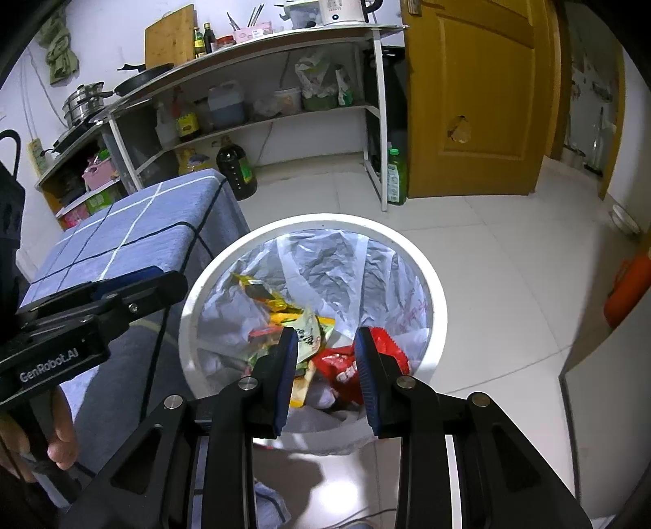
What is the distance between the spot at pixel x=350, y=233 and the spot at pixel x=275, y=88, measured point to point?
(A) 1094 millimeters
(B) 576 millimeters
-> A
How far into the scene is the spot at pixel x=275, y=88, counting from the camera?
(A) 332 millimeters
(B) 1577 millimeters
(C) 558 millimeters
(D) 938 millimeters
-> D
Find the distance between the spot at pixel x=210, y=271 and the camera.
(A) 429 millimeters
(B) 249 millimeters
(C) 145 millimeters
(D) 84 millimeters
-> B
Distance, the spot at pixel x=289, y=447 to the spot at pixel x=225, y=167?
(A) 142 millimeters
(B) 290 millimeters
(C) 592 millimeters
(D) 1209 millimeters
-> D
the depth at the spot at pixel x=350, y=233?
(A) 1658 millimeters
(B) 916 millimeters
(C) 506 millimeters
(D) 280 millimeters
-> D
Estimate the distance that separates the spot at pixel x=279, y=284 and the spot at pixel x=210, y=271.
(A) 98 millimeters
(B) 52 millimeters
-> A
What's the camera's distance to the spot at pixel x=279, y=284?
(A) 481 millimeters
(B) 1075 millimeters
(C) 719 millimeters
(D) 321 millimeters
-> D
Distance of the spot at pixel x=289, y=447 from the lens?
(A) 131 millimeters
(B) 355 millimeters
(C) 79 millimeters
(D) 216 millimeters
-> A
